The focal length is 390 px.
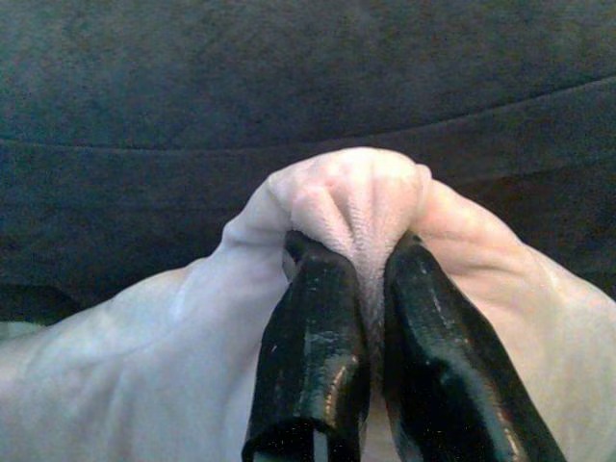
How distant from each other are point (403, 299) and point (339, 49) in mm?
165

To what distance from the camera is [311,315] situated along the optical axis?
62 mm

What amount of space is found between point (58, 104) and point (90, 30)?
0.042 m

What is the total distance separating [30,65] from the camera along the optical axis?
203 mm

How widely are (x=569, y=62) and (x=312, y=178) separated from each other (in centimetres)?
18.4

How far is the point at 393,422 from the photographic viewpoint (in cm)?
6.9

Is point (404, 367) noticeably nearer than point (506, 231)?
Yes

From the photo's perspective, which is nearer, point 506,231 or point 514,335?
point 514,335

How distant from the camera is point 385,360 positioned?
0.234 feet

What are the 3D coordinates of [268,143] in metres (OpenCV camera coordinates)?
(-0.021, -0.042, 0.209)

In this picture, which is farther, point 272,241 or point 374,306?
point 272,241

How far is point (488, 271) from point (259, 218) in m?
0.070

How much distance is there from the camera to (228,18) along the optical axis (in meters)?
0.199

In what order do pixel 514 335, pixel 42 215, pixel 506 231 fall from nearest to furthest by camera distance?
1. pixel 514 335
2. pixel 506 231
3. pixel 42 215

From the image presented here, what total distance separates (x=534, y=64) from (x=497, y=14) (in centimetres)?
3.2

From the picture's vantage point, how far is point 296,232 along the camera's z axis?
0.286ft

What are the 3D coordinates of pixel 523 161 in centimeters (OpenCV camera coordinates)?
(12.1, -3.5, 21.8)

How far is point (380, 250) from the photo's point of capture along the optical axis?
77 millimetres

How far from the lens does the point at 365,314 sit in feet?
0.245

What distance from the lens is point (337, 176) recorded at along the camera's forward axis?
0.288 ft

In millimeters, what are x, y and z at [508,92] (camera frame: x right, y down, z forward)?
(105, -67, 202)

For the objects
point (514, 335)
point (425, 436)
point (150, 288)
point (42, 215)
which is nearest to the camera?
point (425, 436)

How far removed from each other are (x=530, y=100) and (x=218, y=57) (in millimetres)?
163
